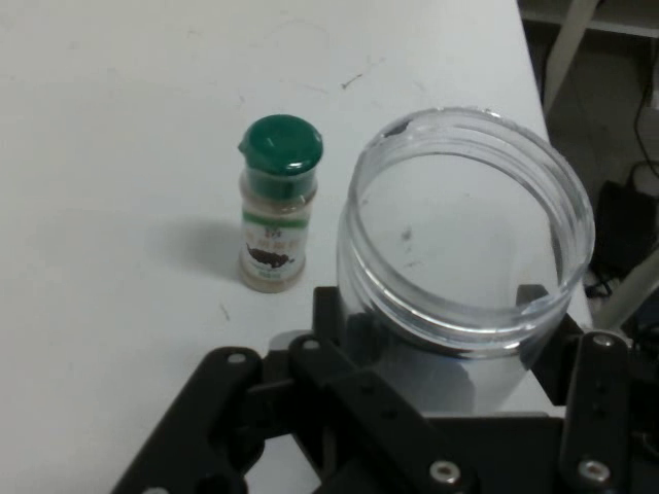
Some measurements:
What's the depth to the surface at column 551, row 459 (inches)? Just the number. 4.2
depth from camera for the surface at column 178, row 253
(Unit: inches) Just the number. 14.0
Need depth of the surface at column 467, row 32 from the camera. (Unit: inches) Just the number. 19.7
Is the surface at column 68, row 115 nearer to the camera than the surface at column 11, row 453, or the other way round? surface at column 11, row 453
